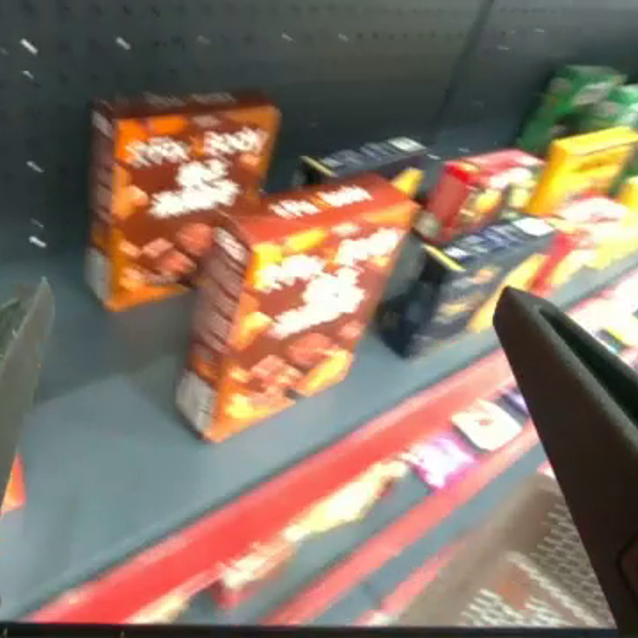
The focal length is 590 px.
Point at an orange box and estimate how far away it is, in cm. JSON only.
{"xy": [181, 147], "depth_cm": 43.7}
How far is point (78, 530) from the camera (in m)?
0.36
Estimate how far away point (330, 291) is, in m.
0.38
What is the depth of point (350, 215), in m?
0.35
